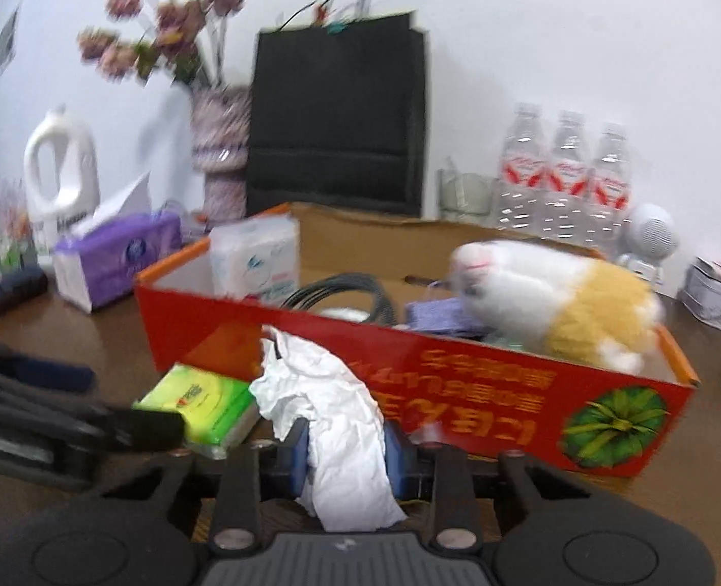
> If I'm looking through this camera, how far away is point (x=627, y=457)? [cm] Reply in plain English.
Measured from the camera, point (x=627, y=457) is 15.4 cm away.
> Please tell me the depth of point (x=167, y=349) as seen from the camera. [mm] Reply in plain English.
Point (x=167, y=349) lies at roughly 219 mm from the camera.
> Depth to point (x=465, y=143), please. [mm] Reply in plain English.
The depth of point (x=465, y=143) is 527 mm.
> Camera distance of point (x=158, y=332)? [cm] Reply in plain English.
Point (x=158, y=332) appears at a camera distance of 21.5 cm.
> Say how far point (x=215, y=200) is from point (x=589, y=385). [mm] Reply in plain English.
Measured in 3D, the distance from point (x=215, y=200) to point (x=589, y=385) is 617 mm.
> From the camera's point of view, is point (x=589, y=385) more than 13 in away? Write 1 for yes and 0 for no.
0
